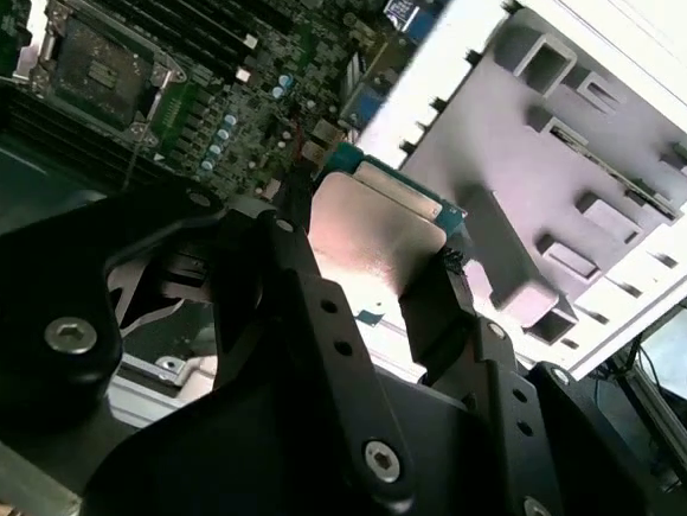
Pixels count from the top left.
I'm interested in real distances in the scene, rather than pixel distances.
| distance the spot at (147, 223) to the spot at (672, 76) | 40.1 cm |
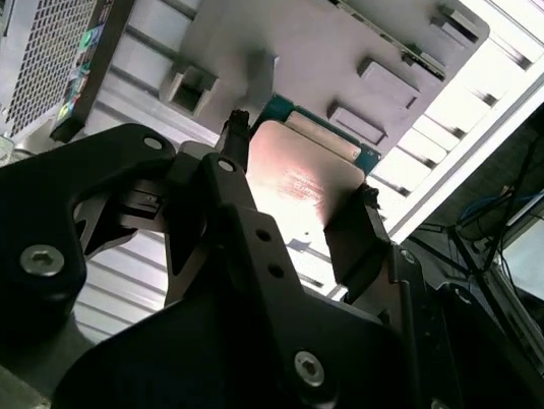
| distance the spot at (109, 304) to the spot at (347, 196) | 47.9 cm |
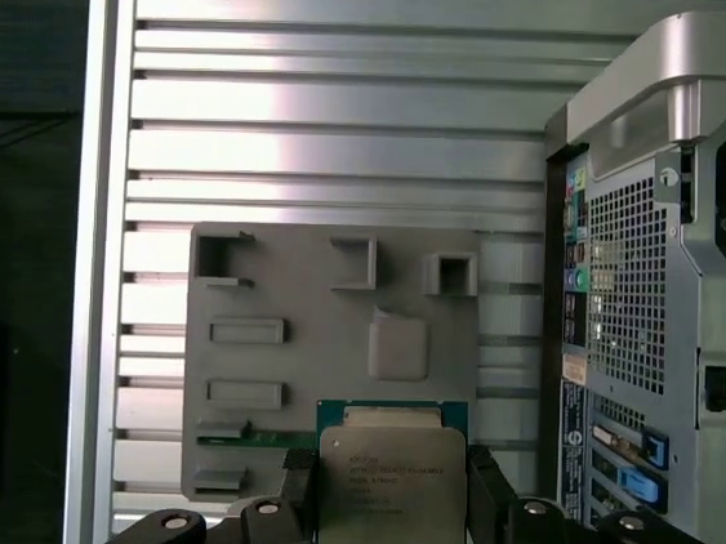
| distance the spot at (419, 330) to the spot at (203, 317) | 20.2 cm |
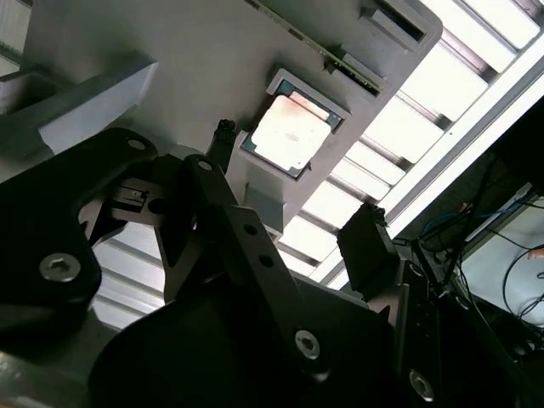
| distance the spot at (374, 105) to the spot at (507, 185) | 121.3 cm |
